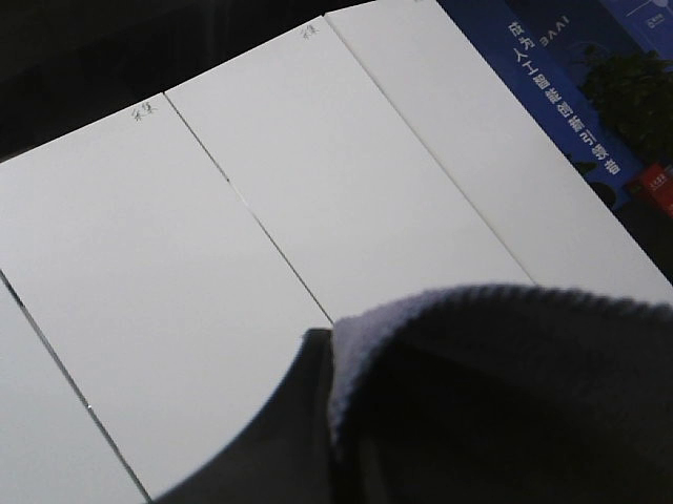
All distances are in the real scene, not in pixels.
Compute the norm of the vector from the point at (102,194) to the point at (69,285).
16.4cm
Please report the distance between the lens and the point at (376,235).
103.6cm
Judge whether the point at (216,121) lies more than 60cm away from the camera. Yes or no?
yes
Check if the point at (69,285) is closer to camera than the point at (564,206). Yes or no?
yes
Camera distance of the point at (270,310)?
92.8cm
